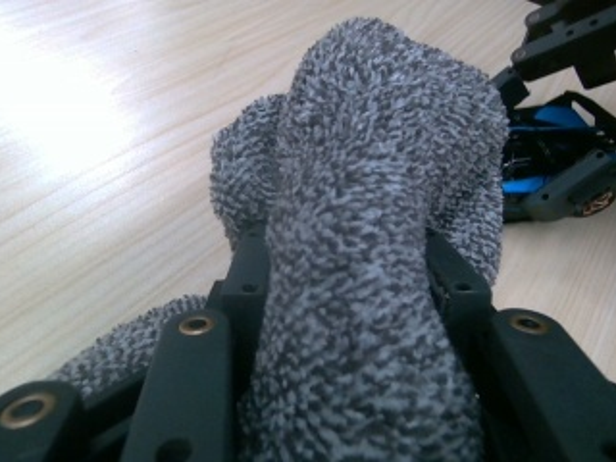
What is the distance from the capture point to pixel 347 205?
74 mm

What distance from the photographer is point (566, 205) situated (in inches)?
7.76

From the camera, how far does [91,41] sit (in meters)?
0.279

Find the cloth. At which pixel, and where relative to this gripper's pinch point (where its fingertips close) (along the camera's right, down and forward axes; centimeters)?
(372, 210), offset (0.4, -1.1, -4.0)

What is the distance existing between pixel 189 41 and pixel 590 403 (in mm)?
311

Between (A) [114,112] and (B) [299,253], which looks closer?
(B) [299,253]

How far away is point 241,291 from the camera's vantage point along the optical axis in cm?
7.8

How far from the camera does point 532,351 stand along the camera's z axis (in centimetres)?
6.4

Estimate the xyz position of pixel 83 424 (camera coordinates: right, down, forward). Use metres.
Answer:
(-0.033, 0.028, 0.059)

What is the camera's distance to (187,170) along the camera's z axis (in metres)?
0.214

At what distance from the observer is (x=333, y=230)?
0.237 feet

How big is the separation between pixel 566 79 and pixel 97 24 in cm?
35.1

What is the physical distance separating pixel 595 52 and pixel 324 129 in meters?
0.200

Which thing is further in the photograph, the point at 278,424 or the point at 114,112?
the point at 114,112

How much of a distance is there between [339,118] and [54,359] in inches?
5.27

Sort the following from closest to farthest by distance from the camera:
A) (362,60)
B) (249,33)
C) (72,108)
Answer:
1. (362,60)
2. (72,108)
3. (249,33)

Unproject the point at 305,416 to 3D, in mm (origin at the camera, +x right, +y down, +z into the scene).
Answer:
(0, 27, 60)

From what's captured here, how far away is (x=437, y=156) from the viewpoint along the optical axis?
0.092m
